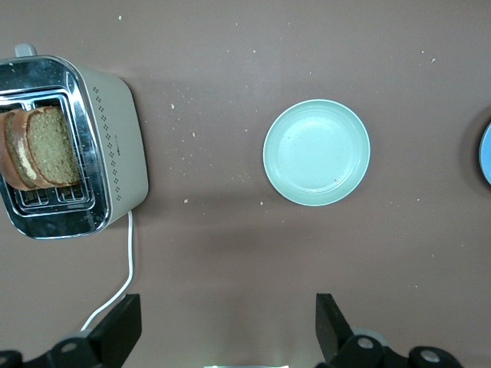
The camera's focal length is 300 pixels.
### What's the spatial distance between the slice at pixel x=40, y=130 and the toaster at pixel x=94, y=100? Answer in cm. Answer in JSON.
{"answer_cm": 7.9}

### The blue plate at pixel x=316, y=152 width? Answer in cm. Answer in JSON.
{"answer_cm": 19.7}

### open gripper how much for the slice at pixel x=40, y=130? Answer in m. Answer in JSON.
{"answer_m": 0.070}

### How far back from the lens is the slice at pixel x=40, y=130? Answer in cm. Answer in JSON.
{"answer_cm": 36.9}

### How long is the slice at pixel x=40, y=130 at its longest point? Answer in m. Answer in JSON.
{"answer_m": 0.099}

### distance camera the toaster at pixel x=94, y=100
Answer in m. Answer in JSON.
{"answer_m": 0.407}

